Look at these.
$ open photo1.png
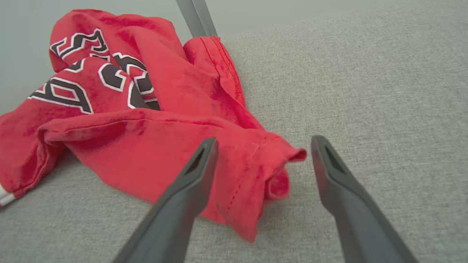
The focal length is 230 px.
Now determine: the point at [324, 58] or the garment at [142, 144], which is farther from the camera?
The point at [324, 58]

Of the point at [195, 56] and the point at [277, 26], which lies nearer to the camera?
The point at [195, 56]

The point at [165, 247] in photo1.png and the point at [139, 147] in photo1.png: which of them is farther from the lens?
The point at [139, 147] in photo1.png

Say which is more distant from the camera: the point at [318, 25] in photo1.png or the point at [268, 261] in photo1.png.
The point at [318, 25] in photo1.png

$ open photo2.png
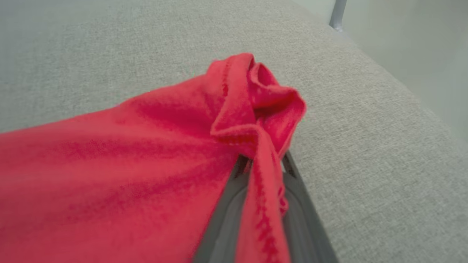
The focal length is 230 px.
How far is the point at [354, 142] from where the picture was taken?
5.9 in

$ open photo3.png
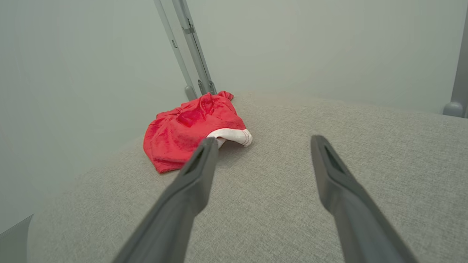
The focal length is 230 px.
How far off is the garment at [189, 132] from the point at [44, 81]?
32.1 in

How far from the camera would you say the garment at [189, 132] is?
13.2 in

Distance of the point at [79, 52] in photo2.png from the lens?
7.9 in

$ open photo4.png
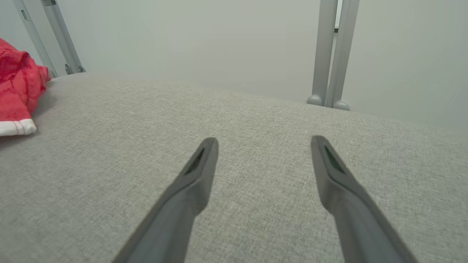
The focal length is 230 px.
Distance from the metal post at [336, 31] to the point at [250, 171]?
18.3 in

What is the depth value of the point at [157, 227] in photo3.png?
2.7 in

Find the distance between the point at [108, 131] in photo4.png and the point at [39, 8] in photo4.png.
38.6 in

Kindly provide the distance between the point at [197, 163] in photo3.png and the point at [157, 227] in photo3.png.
1.3 in

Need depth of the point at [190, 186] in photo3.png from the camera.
3.3 in

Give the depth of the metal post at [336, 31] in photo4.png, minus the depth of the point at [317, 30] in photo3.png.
-6.9 in

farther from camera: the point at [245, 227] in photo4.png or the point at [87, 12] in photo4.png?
The point at [87, 12] in photo4.png

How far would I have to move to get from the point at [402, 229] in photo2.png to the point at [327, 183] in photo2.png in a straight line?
1.7 in

